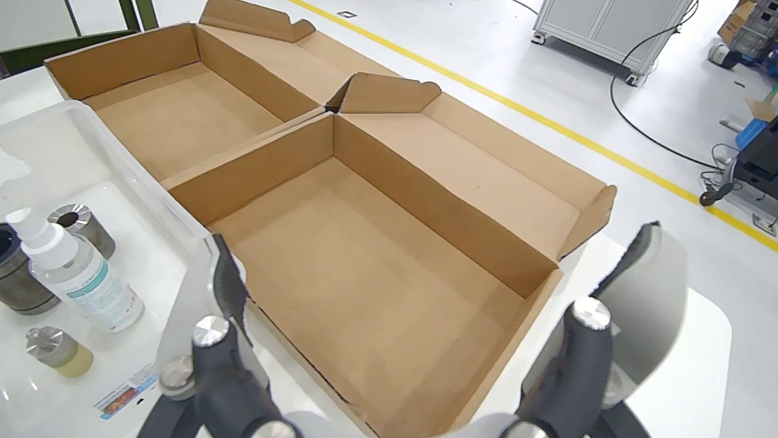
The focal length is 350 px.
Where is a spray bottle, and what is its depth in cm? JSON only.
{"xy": [83, 278], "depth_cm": 23.8}
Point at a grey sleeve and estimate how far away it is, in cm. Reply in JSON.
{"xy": [83, 226], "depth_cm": 29.7}
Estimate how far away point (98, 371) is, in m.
0.269
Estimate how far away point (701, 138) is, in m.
2.174
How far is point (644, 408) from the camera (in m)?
0.317
